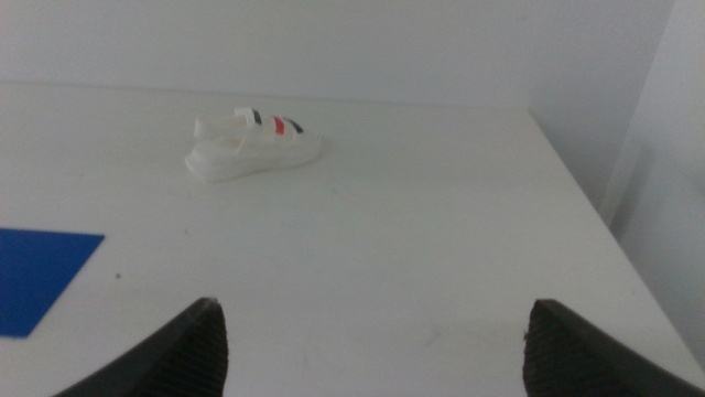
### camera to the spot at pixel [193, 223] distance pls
around 39.1 cm

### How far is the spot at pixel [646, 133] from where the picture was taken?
around 60.1 cm

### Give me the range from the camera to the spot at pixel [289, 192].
around 43.8 cm

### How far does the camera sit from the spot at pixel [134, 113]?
around 57.2 cm

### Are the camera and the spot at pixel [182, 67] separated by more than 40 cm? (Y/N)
Y

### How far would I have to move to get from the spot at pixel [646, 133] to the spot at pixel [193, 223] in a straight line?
around 53.4 cm

